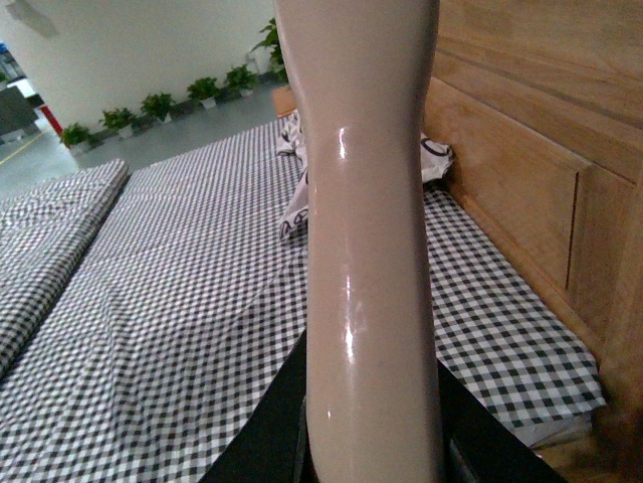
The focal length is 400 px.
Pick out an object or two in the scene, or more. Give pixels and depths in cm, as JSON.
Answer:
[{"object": "beige brush handle", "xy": [367, 201], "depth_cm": 7.6}]

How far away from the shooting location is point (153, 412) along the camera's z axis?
2.056 feet

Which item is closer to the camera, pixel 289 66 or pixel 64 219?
pixel 289 66

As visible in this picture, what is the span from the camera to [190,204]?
1177mm

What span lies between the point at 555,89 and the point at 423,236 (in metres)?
0.450

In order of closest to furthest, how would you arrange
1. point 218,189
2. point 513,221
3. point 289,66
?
point 289,66
point 513,221
point 218,189

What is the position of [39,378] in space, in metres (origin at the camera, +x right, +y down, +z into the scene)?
(-0.545, 0.256, 0.766)

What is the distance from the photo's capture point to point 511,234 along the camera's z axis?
0.631m

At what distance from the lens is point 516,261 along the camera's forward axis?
0.639m

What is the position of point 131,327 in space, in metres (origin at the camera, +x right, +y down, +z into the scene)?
(-0.391, 0.167, 0.816)

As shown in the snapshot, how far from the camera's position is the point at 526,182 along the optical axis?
0.539 meters

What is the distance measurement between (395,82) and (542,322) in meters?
0.566

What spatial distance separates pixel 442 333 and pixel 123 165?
1.411 meters

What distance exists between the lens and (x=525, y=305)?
57.9 cm

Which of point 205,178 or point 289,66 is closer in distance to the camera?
point 289,66

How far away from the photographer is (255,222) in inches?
38.96

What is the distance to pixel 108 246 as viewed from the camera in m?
1.154

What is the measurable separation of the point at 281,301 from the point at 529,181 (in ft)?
1.493
